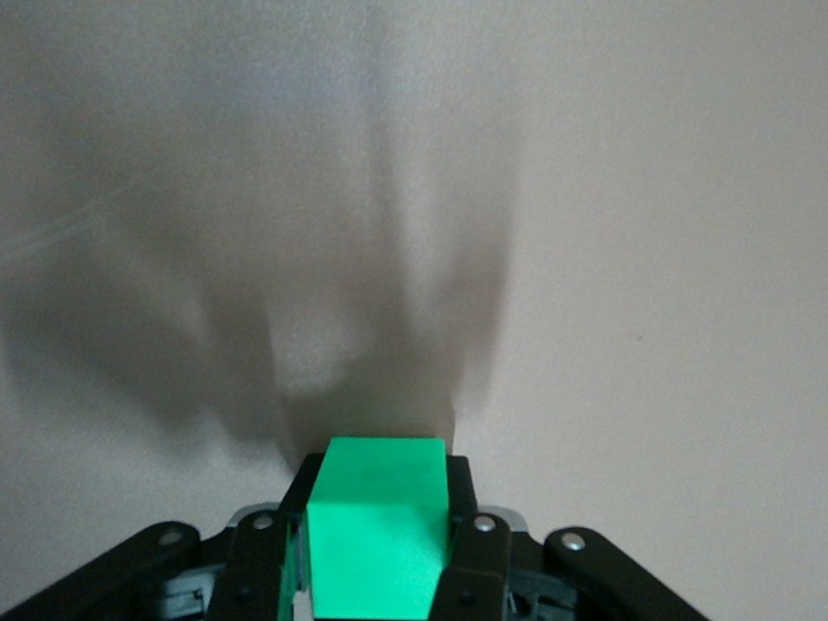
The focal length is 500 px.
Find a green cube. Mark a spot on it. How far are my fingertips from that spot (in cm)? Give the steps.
Where the fingertips would meet: at (386, 505), depth ~ 16.4 cm
Green cube: at (378, 524), depth ~ 12.0 cm
Forward = object depth - fingertip depth = 12.0 - 16.4 = -4.4 cm
Right of the fingertips ~ 0.1 cm
Down from the fingertips ~ -1.2 cm
Total distance = sqrt(forward**2 + right**2 + down**2) = sqrt((-4.4)**2 + 0.1**2 + (-1.2)**2) = 4.6 cm
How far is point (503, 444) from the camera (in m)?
0.174
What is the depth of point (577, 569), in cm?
10.0
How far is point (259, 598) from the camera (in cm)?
8.5
